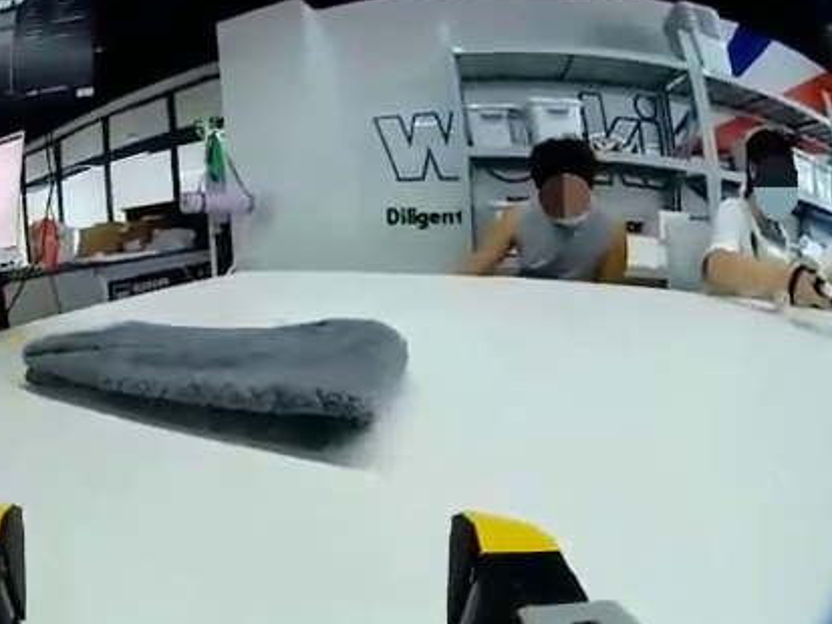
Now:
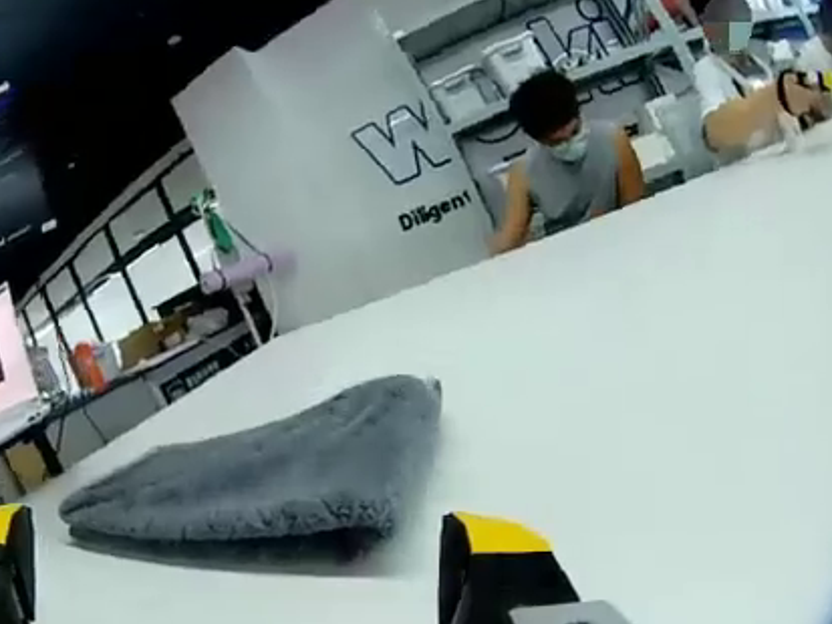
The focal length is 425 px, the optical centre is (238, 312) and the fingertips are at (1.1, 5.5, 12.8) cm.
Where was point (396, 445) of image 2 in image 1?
[379, 366]
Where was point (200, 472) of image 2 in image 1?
[180, 347]
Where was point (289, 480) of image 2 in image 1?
[276, 370]
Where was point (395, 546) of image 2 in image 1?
[366, 444]
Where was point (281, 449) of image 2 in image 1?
[264, 348]
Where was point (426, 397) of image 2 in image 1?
[400, 346]
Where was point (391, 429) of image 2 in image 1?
[375, 356]
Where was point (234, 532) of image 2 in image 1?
[218, 399]
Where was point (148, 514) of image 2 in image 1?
[124, 369]
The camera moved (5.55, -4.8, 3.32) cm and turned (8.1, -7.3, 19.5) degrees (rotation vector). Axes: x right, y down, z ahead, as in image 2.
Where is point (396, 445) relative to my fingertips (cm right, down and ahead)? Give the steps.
Match in image 1: (379, 366)
Lens distortion: too large to triangulate
Estimated depth ≈ 25.5 cm
Right of the camera ≈ 10.3 cm
Down from the camera ≈ 8.8 cm
Offset = (right, down, depth) − fingertips = (10.3, 8.8, 25.5) − (1.1, 5.5, 12.8) = (9.2, 3.3, 12.7) cm
Would the fingertips close on that exact spot? no
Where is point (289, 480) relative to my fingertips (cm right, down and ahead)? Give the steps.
Match in image 1: (276, 370)
Lens distortion: too large to triangulate
Estimated depth ≈ 28.2 cm
Right of the camera ≈ 3.6 cm
Down from the camera ≈ 11.9 cm
Offset = (right, down, depth) − fingertips = (3.6, 11.9, 28.2) − (1.1, 5.5, 12.8) = (2.5, 6.4, 15.4) cm
Would the fingertips close on that exact spot? no
